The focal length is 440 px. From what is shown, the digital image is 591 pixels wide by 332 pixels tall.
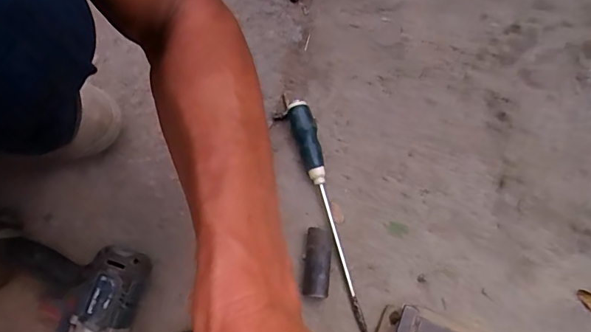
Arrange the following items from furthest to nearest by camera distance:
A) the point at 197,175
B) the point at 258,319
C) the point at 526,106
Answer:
the point at 526,106, the point at 197,175, the point at 258,319

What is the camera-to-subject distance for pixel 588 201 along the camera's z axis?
21.48 inches

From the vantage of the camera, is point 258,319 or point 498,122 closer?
point 258,319

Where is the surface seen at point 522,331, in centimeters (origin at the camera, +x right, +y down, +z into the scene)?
(25.8, 18.8, 50.4)

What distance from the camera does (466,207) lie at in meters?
0.54

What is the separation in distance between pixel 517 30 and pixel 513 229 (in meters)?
0.27

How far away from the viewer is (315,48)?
1.892ft

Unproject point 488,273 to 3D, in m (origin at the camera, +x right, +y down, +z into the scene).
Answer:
(0.224, 0.125, 0.518)

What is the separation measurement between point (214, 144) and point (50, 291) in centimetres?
33.1

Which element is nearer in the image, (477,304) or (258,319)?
(258,319)

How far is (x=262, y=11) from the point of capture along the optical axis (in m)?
0.58

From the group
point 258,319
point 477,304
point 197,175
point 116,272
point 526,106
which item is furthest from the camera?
point 526,106

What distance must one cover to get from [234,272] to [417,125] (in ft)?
1.33

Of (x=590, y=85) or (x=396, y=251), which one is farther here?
(x=590, y=85)

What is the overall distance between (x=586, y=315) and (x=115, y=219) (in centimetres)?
56.4

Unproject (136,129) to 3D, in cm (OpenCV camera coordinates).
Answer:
(-19.8, -4.5, 53.6)

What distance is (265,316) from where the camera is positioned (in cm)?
20.4

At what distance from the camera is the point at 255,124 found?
0.27 m

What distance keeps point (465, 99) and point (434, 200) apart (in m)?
0.14

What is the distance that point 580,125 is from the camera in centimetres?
57.4

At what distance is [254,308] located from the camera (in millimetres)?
205

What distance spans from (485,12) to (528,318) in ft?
1.32

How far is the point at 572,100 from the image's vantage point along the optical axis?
22.75 inches
